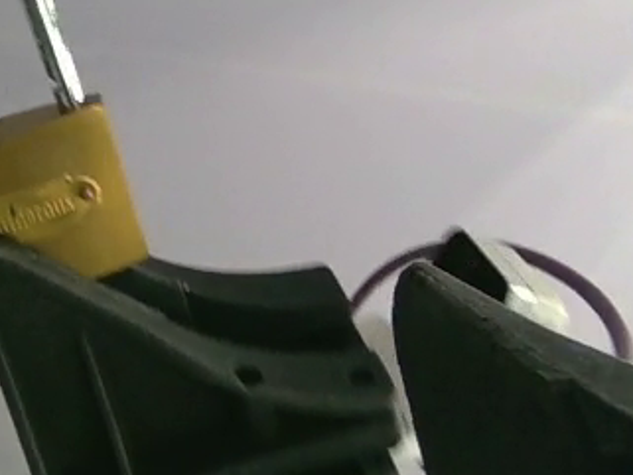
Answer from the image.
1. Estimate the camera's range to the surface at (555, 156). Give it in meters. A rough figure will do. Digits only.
0.86
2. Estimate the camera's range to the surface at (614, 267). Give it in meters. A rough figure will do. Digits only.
0.85
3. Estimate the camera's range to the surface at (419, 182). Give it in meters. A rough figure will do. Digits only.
0.86
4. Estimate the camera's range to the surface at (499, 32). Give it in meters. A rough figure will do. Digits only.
0.88
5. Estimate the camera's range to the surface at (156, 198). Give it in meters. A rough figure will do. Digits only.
0.85
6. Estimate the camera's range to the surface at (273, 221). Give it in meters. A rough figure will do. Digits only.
0.85
